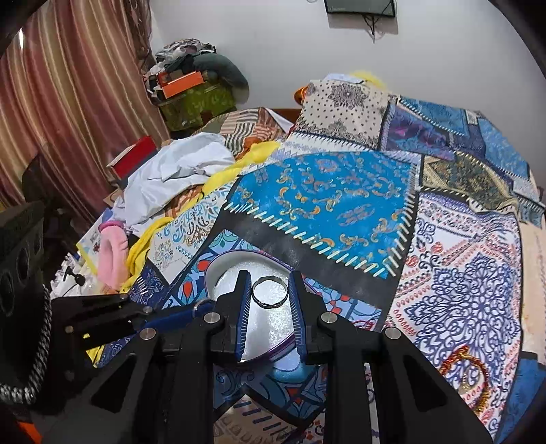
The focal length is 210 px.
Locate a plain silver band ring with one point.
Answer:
(270, 294)

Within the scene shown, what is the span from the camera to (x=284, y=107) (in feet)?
4.596

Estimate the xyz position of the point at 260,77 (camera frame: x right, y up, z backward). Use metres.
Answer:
(-0.044, 1.098, -1.280)

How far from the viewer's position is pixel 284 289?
163 millimetres

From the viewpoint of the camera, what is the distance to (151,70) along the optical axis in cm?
122.2

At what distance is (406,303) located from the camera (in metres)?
0.149

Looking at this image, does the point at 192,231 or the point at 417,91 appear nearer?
the point at 192,231

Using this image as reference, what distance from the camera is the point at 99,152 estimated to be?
113.7 centimetres

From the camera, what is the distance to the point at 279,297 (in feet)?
0.517

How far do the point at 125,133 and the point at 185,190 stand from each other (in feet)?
4.138

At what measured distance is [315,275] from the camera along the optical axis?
0.192m

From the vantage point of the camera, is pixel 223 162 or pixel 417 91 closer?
pixel 223 162

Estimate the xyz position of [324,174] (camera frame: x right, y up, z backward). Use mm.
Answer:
(78, 69, -268)

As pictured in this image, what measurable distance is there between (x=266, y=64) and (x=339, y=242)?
1.512 meters

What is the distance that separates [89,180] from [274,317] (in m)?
1.650

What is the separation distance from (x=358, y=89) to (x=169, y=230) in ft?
1.788

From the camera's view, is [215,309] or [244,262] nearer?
[215,309]

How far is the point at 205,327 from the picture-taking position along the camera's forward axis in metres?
0.073
